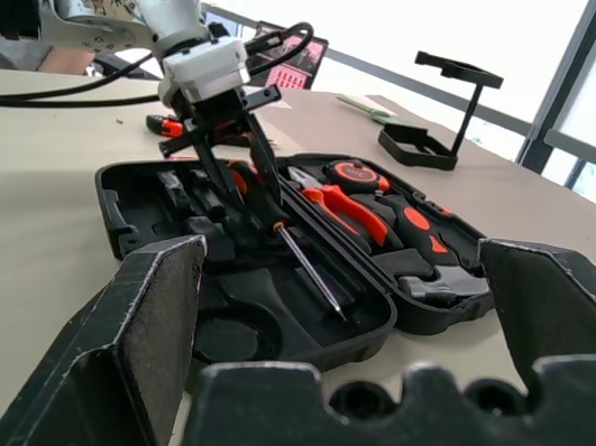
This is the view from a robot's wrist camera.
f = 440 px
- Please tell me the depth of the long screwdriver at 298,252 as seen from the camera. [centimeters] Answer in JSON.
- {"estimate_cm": 31.1}
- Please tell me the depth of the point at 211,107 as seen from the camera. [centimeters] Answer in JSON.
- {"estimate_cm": 31.3}
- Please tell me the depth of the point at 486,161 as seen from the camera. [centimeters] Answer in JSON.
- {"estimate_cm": 71.9}
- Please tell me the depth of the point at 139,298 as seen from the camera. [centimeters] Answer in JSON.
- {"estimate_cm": 6.6}
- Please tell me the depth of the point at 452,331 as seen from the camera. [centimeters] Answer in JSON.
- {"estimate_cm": 30.3}
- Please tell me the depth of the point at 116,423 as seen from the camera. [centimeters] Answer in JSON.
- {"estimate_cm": 6.3}
